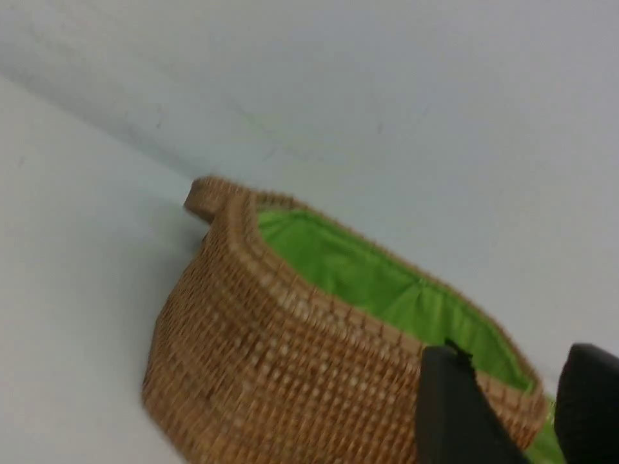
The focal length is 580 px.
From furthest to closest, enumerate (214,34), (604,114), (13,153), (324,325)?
(604,114) → (214,34) → (13,153) → (324,325)

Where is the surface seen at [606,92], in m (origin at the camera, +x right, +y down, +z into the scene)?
(0.359, -0.169, 0.727)

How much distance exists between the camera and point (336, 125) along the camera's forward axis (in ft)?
2.371

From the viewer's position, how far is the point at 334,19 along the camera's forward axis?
26.37 inches

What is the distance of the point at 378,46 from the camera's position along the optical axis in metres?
0.685

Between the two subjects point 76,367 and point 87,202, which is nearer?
point 76,367

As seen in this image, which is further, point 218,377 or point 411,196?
point 411,196

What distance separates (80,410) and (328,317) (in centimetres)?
15.3

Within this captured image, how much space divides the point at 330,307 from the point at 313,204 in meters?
0.449

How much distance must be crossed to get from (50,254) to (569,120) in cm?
61.8

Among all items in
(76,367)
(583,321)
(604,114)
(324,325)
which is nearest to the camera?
(324,325)

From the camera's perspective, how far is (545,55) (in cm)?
70.2

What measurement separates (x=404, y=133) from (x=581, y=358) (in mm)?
641

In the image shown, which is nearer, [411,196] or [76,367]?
[76,367]

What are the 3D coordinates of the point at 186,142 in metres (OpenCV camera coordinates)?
(-0.153, -0.111, 0.721)

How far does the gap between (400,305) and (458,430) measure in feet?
1.409

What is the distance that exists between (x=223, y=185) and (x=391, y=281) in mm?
165

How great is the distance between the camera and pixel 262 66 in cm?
68.7

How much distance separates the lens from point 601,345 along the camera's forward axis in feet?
2.959

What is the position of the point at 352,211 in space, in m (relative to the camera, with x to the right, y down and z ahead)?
(0.057, -0.027, 0.774)

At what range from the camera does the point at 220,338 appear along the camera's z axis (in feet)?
1.101

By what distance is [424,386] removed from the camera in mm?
109

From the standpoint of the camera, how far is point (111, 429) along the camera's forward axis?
1.086 feet
